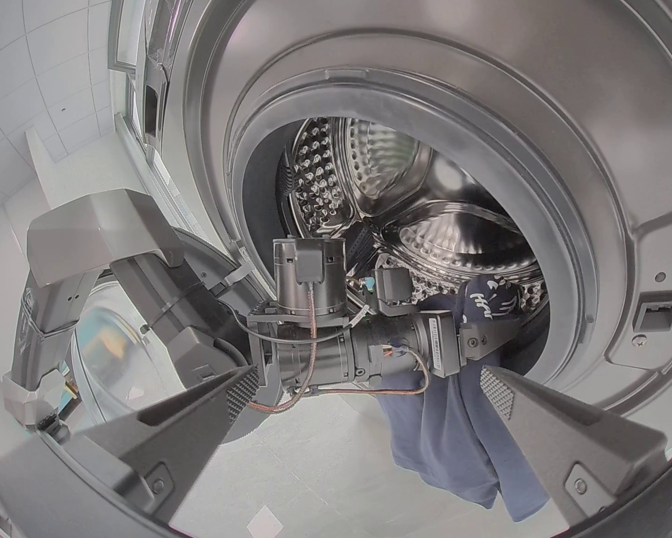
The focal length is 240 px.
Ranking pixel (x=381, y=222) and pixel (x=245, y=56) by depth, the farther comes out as pixel (x=381, y=222).
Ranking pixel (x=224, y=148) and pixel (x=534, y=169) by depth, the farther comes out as pixel (x=224, y=148).
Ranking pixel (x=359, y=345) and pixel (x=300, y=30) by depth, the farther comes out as pixel (x=359, y=345).
